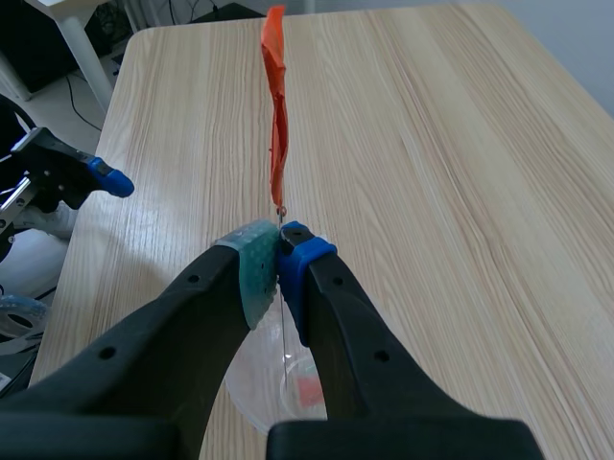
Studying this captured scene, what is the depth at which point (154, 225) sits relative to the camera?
0.360 meters

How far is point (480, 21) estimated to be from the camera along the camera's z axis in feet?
1.880

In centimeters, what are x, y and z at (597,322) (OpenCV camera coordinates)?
(22.7, 7.6, 29.6)

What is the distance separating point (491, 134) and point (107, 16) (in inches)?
76.42

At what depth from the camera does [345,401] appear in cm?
6.9

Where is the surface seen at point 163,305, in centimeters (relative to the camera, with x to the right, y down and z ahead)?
(-3.1, 1.6, 7.7)

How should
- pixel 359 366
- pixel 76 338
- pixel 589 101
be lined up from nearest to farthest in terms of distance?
pixel 359 366 < pixel 76 338 < pixel 589 101

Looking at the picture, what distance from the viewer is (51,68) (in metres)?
1.633

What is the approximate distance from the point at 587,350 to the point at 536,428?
7.8cm

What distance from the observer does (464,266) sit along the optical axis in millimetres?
328

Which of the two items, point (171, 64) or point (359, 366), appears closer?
point (359, 366)

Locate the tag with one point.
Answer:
(275,115)

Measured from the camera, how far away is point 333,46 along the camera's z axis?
0.537 meters

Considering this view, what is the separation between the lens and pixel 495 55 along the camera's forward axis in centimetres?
51.9

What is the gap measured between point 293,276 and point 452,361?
22.4 cm

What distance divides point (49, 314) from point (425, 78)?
0.490 meters

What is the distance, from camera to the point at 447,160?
402 millimetres
